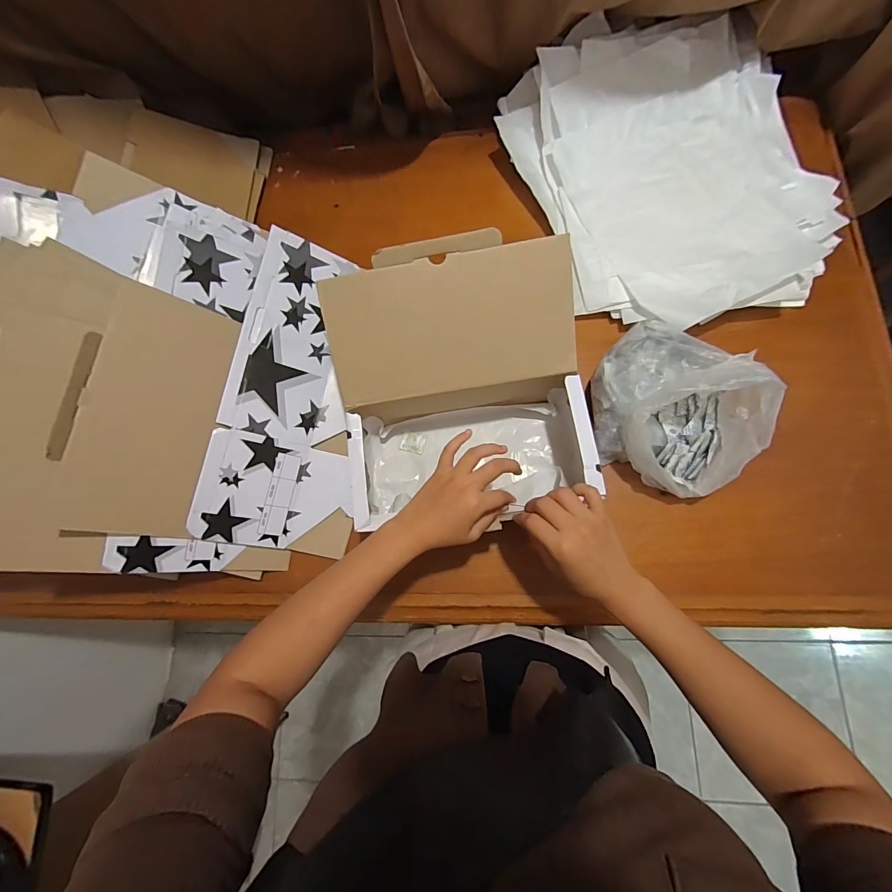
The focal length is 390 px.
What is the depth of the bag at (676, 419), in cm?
46.3
